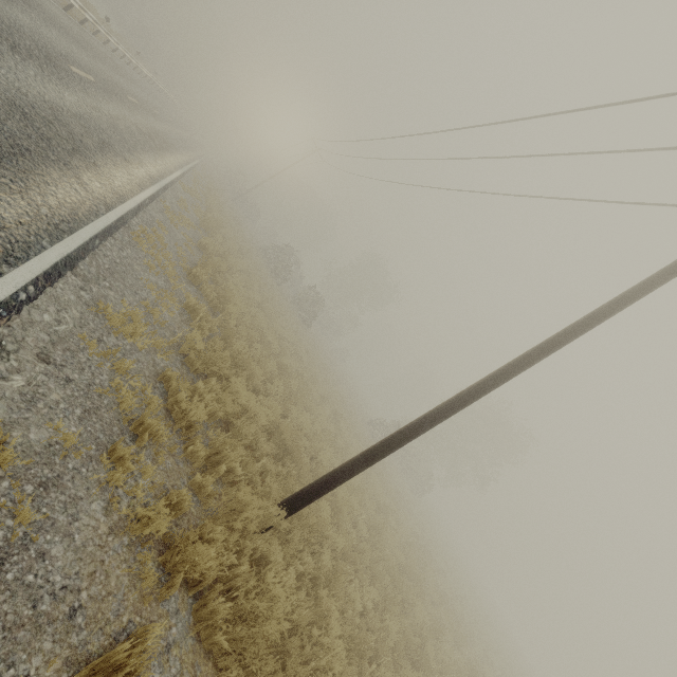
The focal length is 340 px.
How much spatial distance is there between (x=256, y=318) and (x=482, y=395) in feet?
33.5

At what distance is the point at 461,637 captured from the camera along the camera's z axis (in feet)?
42.4

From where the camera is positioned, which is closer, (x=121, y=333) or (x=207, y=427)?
(x=121, y=333)

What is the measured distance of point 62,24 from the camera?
1276cm

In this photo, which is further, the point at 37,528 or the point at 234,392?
the point at 234,392

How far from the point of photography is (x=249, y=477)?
6000 mm

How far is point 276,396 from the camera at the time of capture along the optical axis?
1018 centimetres

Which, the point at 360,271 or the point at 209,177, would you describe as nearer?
the point at 209,177

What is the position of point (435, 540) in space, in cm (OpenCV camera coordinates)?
(731, 1523, 2558)

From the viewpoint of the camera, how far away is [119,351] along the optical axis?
4.85 metres

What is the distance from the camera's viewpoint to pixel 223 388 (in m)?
6.84

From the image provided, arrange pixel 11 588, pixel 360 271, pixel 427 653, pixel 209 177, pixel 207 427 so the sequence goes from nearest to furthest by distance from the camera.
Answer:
pixel 11 588, pixel 207 427, pixel 427 653, pixel 209 177, pixel 360 271

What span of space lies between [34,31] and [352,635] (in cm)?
1589

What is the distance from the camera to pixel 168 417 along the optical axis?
502 cm

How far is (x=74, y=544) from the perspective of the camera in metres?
2.83

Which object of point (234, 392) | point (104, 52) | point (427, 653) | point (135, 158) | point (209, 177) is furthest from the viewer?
point (209, 177)

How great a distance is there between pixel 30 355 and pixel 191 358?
308 cm

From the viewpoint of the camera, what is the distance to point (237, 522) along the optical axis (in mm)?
4684

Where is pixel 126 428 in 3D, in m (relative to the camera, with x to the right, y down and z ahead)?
(-2.58, 1.10, 4.11)

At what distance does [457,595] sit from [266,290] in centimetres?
2113

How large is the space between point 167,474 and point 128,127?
547 inches
